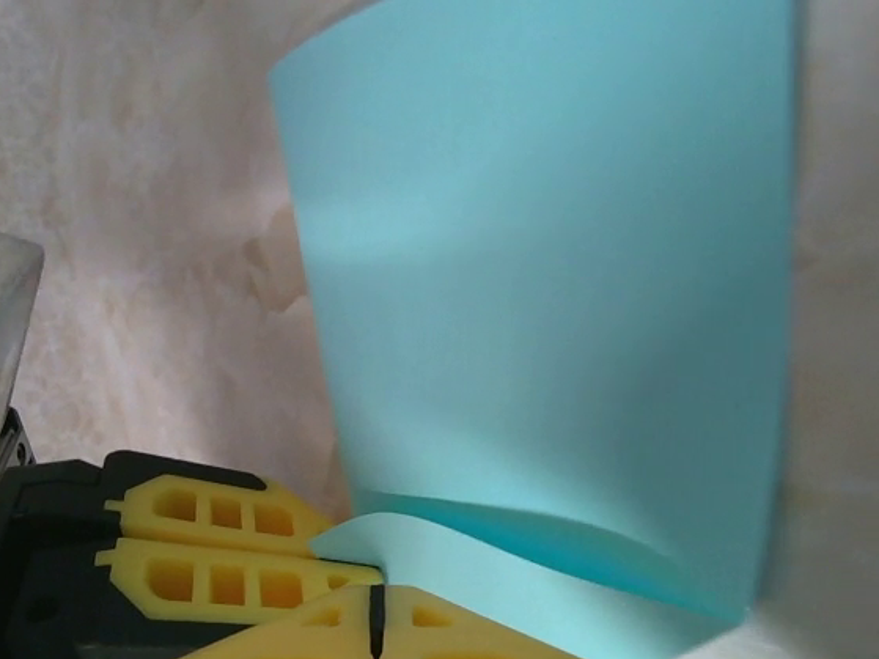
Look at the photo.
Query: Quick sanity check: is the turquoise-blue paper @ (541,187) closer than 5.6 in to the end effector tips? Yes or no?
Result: Yes.
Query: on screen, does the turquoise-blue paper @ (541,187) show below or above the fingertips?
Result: Above.
